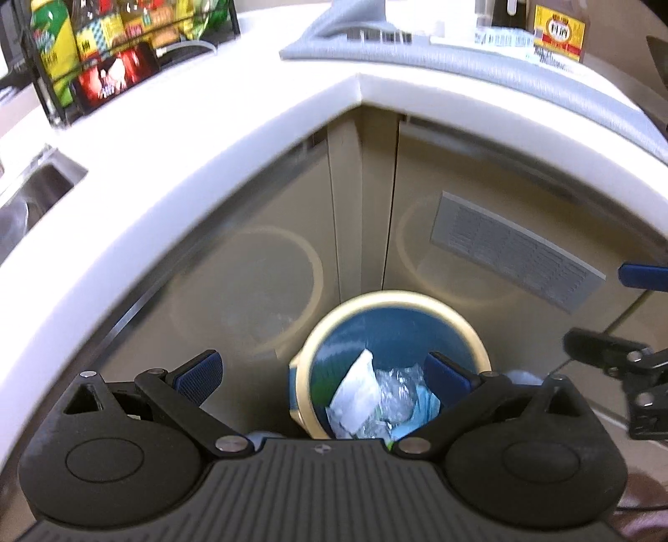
Judging by depth only, is point [401, 341] nearer to the viewer than point [443, 95]?
=> no
Compared with point [589, 301], is point [168, 431] farther from the camera?
=> no
Point [246, 51]: more than 20 cm from the lens or not?
=> yes
Am I right that point [254, 96] is closer to the camera than point [336, 14], or not?
=> yes
